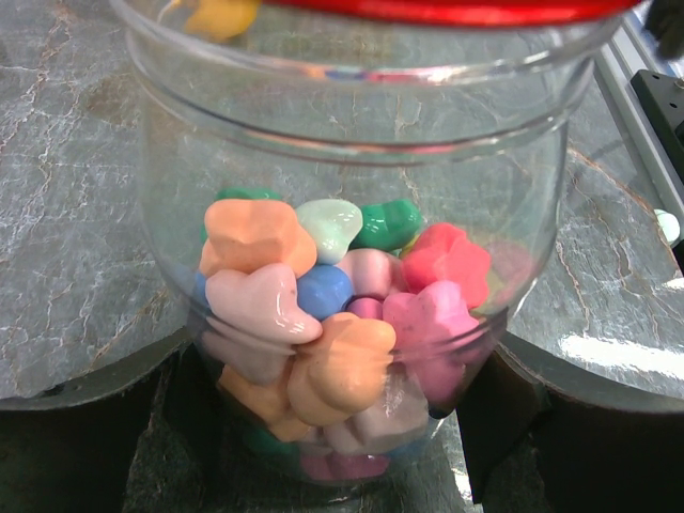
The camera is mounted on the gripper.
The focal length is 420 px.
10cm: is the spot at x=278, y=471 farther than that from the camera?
yes

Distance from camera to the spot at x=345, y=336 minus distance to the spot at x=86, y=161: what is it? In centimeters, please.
-10.8cm

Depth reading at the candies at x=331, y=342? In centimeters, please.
7.6cm

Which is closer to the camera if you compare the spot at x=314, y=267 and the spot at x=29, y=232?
the spot at x=314, y=267

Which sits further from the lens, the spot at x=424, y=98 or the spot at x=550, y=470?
the spot at x=424, y=98

